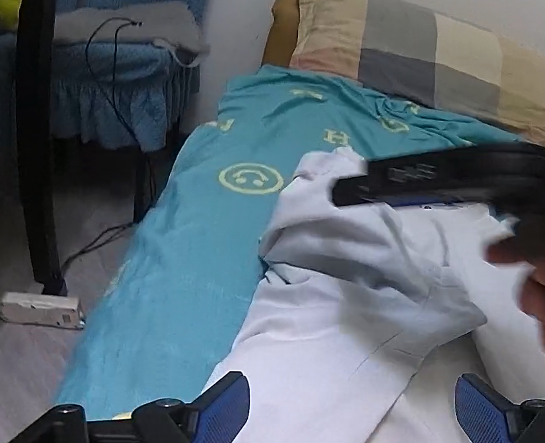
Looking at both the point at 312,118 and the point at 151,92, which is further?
the point at 151,92

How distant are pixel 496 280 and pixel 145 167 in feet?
2.874

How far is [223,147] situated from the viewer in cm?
60.3

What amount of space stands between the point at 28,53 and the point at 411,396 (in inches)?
28.44

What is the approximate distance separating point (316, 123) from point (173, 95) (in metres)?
0.444

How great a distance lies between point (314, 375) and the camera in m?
0.254

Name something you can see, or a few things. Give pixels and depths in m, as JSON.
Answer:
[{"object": "pale blue-white garment", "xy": [350, 285], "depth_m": 0.324}, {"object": "dark table leg", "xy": [38, 137], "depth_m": 0.723}, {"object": "checked pillow", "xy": [430, 57], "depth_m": 0.954}, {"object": "blue-covered chair", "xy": [102, 44], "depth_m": 0.875}, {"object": "teal bedsheet", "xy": [201, 211], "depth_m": 0.463}, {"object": "white power strip", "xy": [41, 310], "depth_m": 0.776}]

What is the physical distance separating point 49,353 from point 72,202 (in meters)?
0.492

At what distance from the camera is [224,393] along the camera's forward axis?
0.119 metres

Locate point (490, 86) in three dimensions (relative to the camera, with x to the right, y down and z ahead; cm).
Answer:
(49.2, -32.7, 95.5)

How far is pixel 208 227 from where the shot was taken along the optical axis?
441 millimetres

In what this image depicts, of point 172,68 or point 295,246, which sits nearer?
point 295,246

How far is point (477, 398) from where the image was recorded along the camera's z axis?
4.21 inches

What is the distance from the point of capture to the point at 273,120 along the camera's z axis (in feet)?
2.269

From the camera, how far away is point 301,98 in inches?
31.09

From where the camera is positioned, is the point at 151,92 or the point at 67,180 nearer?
the point at 151,92

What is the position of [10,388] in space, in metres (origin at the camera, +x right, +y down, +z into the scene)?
(-0.472, 0.270, 0.674)

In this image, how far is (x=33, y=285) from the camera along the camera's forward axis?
879 millimetres
